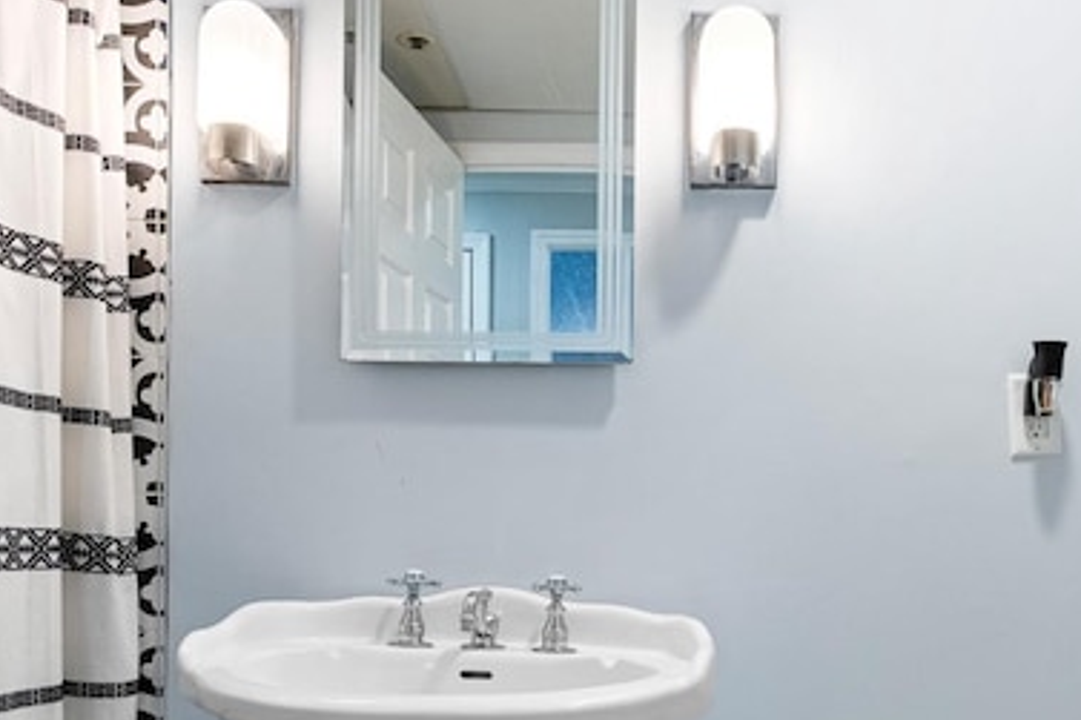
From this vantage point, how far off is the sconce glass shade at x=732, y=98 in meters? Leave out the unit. 1.78
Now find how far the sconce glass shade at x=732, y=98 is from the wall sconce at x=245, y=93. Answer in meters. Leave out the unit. 0.66
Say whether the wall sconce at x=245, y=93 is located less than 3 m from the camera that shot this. Yep.
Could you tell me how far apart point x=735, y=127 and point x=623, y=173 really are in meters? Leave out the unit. 0.17
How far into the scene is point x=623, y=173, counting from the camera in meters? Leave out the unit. 1.81
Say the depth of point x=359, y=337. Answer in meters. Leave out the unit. 1.82
